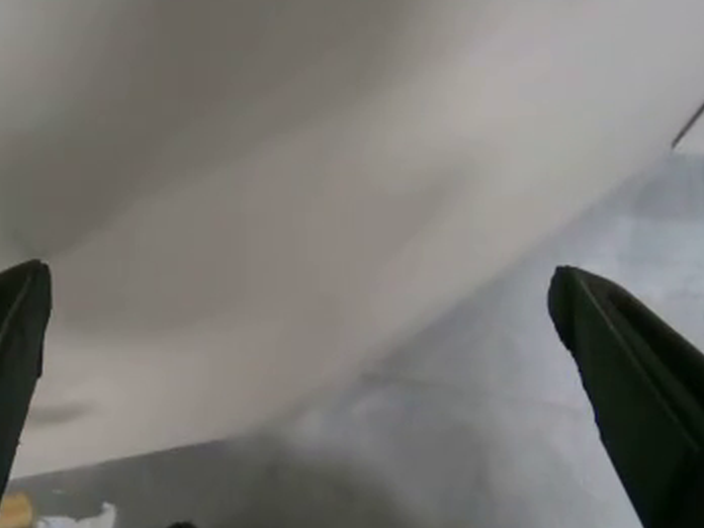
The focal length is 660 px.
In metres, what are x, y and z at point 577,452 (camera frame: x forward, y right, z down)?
(0.634, 0.205, 0.174)

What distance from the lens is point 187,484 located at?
0.706m

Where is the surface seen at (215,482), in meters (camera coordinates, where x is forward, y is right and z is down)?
(0.700, -0.149, 0.239)

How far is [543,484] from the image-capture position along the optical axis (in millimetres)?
635

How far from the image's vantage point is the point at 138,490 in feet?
2.350

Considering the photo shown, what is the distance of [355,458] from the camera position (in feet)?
2.208

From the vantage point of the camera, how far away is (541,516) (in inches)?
24.83

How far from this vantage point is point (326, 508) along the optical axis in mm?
670

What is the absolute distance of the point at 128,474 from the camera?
72.2 cm

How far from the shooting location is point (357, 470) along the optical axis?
671 millimetres

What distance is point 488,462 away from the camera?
0.648 metres

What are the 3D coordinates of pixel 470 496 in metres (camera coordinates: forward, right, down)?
(0.645, 0.112, 0.224)
